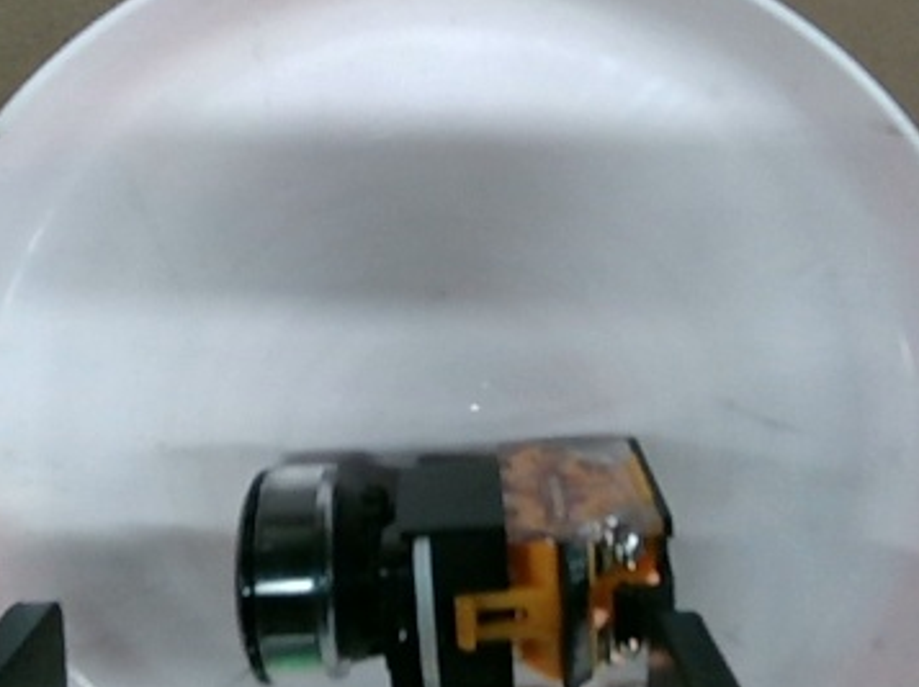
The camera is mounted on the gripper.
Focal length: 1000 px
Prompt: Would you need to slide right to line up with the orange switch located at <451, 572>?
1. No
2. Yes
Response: 2

